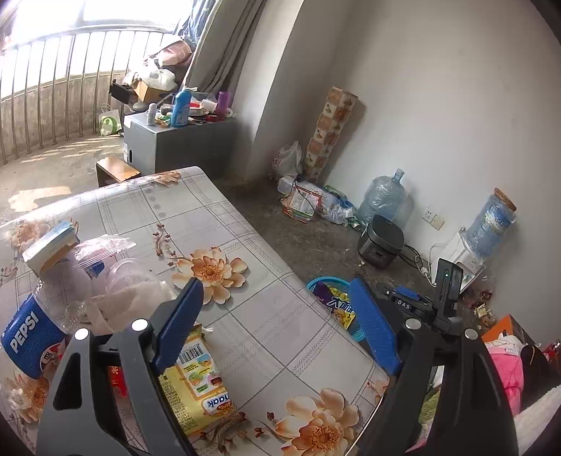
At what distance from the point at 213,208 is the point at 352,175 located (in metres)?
1.482

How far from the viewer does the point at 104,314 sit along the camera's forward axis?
0.177 m

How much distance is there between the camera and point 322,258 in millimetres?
1167

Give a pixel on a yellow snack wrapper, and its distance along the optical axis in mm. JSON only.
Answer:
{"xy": [194, 381], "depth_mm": 162}

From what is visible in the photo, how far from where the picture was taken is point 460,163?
1141 mm

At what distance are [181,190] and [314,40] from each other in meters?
1.377

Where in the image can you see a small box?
(50, 245)

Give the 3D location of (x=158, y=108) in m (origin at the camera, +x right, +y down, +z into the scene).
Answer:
(-0.784, -0.761, 1.131)

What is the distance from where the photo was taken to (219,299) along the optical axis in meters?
0.280

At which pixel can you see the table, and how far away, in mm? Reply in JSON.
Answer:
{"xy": [268, 318], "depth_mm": 283}

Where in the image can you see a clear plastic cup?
(126,282)

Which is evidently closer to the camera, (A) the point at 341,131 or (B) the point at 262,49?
(B) the point at 262,49

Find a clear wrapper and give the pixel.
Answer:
(100,249)

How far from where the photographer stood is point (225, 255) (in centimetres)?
34.1

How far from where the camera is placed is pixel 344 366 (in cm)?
25.2

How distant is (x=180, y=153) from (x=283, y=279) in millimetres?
939

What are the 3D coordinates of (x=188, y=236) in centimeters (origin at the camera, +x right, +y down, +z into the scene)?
(-15.0, 1.5, 34.5)

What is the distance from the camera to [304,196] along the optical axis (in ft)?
4.692

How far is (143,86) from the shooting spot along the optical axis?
1088 mm

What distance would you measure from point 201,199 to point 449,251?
162.1cm

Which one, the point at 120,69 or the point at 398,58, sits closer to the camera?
the point at 398,58

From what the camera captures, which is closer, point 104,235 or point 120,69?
point 104,235

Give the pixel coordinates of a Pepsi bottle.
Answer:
(32, 329)
